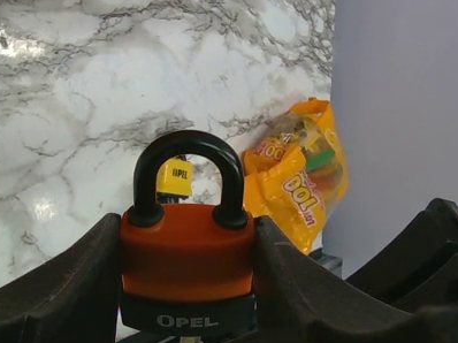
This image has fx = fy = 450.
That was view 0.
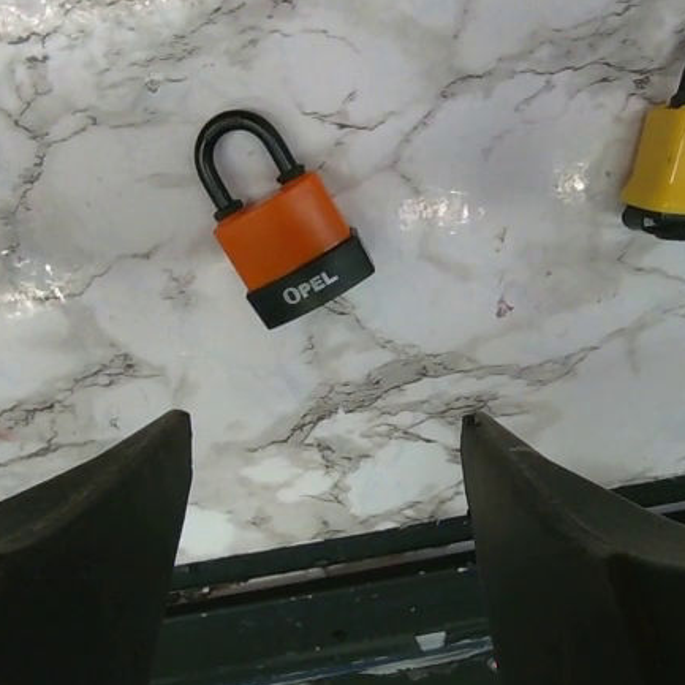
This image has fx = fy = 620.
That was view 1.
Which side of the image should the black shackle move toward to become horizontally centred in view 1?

Right.

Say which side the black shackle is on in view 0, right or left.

Left.

